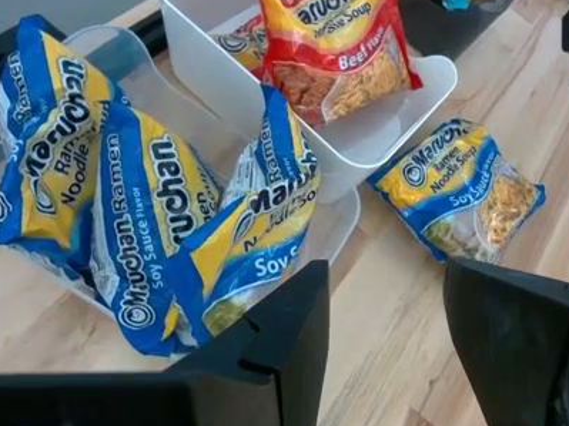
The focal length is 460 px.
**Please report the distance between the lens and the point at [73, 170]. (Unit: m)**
0.253

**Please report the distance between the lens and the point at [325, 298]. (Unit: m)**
0.099

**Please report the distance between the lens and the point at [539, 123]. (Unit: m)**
0.458

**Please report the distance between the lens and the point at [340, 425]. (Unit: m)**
0.302

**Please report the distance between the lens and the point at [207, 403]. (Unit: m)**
0.044

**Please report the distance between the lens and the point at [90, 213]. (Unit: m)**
0.255

